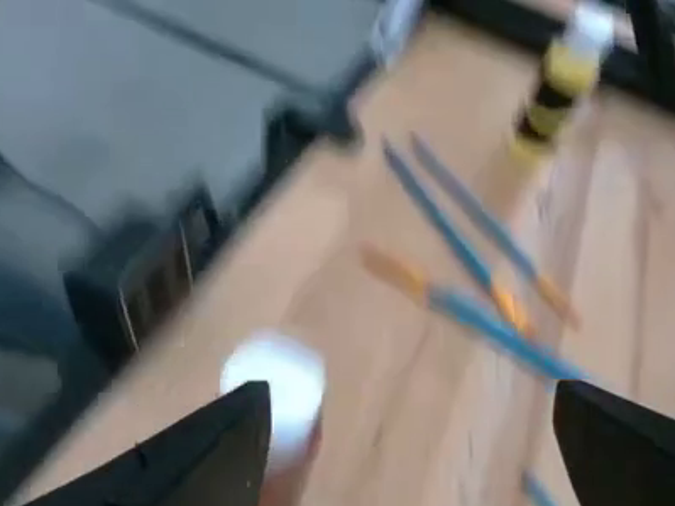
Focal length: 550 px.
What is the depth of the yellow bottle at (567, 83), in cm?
37.0
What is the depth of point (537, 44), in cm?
50.6
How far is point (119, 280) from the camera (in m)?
0.211
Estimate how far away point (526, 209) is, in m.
0.372
